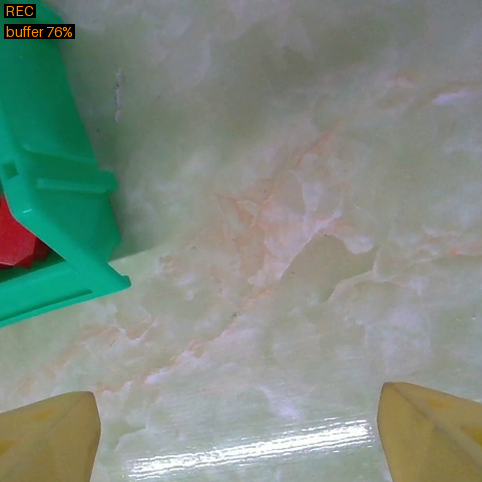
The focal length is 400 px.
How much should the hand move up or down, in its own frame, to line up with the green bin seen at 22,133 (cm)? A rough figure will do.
Up: 5 cm

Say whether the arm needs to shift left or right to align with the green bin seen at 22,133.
Left

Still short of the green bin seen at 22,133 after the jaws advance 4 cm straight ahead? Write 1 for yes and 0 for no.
1

